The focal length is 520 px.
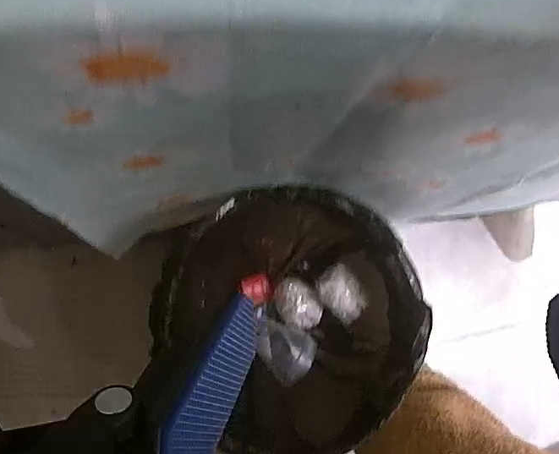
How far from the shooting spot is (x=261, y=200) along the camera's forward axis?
0.447 meters

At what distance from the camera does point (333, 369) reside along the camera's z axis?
0.534 metres

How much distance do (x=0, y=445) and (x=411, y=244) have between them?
102.2 centimetres

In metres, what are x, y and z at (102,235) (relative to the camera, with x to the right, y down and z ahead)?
(-0.159, 0.010, 0.449)

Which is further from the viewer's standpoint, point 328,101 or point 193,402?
point 328,101

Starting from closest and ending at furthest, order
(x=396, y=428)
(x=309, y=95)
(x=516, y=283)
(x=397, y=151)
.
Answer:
(x=309, y=95) → (x=397, y=151) → (x=396, y=428) → (x=516, y=283)

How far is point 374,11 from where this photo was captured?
12.7 centimetres

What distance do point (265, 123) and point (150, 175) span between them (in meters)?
0.108

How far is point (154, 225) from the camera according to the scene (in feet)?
1.647

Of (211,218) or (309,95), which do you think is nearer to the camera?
(309,95)

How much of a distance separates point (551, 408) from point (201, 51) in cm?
123.5

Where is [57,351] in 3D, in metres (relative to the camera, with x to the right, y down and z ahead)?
(-0.419, 0.232, 0.889)

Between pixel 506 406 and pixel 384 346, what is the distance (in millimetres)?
742

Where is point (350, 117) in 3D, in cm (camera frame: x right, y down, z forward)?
(3.0, -4.7, 21.9)

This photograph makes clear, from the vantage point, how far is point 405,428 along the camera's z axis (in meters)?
0.418

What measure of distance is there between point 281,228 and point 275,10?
39.6cm

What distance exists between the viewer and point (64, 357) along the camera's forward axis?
89.2 cm

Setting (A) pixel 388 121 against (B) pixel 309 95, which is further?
(A) pixel 388 121

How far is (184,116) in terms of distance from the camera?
19.9 centimetres

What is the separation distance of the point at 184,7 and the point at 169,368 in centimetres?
8.2

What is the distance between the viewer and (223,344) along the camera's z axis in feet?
0.347

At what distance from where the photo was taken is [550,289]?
109.2 cm

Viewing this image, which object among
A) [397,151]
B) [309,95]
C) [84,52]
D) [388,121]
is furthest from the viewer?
[397,151]
